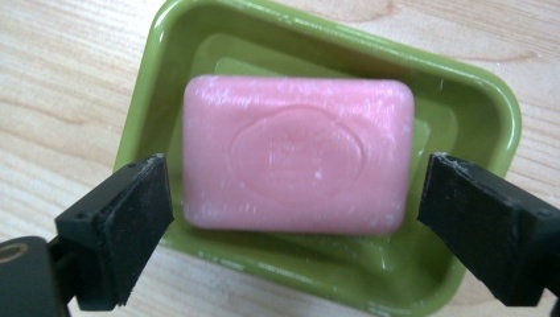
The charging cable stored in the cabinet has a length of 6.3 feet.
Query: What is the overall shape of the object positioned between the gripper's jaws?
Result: Rectangular with rounded corners
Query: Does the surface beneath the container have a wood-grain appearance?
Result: Yes, the surface has a wood-grain appearance.
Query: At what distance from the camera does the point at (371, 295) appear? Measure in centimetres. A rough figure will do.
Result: 10 cm
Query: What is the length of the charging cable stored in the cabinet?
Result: 6.3 feet
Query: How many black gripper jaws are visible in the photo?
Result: Two black gripper jaws are visible.
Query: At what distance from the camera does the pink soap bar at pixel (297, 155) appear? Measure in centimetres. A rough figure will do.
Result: 9 cm
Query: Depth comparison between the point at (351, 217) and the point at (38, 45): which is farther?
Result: the point at (38, 45)
